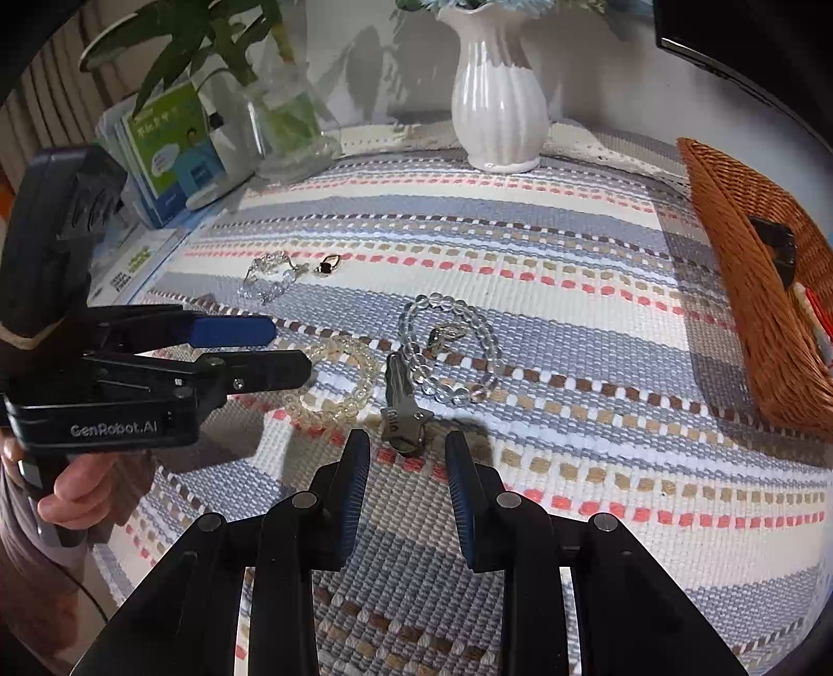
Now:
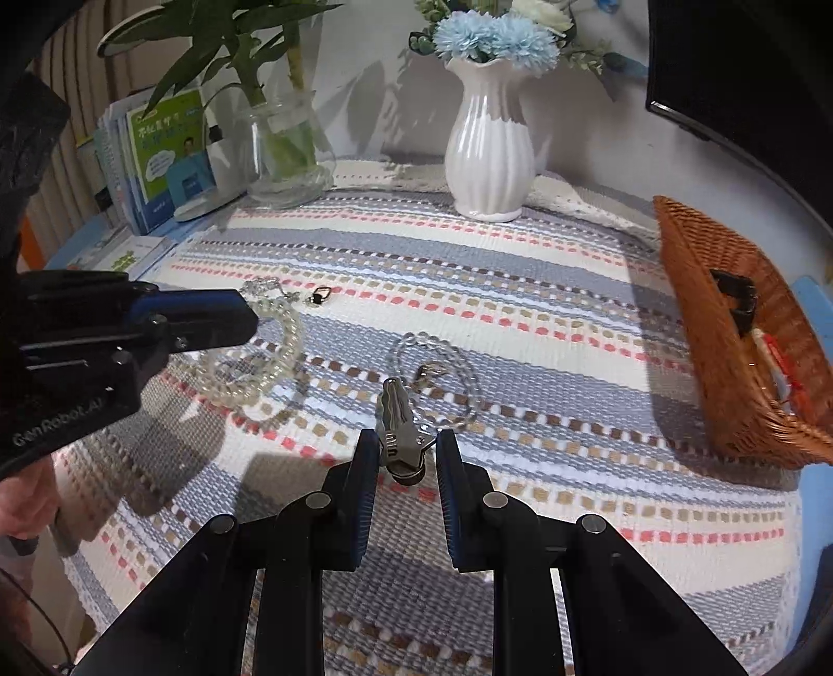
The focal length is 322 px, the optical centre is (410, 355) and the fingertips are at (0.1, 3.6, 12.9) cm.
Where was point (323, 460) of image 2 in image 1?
[331, 439]
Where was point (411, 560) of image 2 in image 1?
[423, 547]
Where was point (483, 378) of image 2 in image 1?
[504, 339]
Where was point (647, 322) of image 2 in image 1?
[683, 273]
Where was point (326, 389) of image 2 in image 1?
[335, 362]
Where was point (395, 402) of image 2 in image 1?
[397, 376]
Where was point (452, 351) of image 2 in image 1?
[468, 312]
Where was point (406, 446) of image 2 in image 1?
[406, 422]
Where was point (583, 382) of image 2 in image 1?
[616, 341]
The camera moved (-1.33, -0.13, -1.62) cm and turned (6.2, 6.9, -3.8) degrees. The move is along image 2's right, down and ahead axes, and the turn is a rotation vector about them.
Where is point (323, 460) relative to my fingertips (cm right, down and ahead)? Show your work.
Same point in image 1: (331, 439)
Lens distortion: small
Corrected for the turn = (331, 439) rotated by (-6.2, -6.9, 3.8) degrees = (278, 474)
Disparity in x = 278 - 323 = -45 px
Pixels from centre = 278 - 410 = -132 px
Depth = (focal length · move right - pixels from centre · move ahead) / disparity = (322 · (-1.33) - (-132) · (-1.62)) / (-45) = (-428.26 - 213.84) / (-45) = -642.1 / (-45) = 14.3 cm
Right of the camera ≈ -4.1 cm
Down from the camera ≈ 5.0 cm
From the fingertips = (right, down, depth) - fingertips = (-4.1, 5.0, 14.3) - (0.1, 3.6, 12.9) = (-4.2, 1.4, 1.4) cm
Between the fingers? maybe
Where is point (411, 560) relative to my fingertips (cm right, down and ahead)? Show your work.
Same point in image 1: (423, 547)
Lens distortion: large, but it has little effect on this depth
Corrected for the turn = (423, 547) rotated by (-6.2, -6.9, 3.8) degrees = (369, 598)
Disparity in x = 369 - 411 = -42 px
Pixels from centre = 369 - 410 = -41 px
Depth = (focal length · move right - pixels from centre · move ahead) / disparity = (322 · (-1.33) - (-41) · (-1.62)) / (-42) = (-428.26 - 66.42) / (-42) = -494.68 / (-42) = 11.8 cm
Right of the camera ≈ 0.0 cm
Down from the camera ≈ 8.9 cm
From the fingertips = (right, down, depth) - fingertips = (0.0, 8.9, 11.8) - (0.1, 3.6, 12.9) = (-0.1, 5.3, -1.1) cm
Between the fingers? no
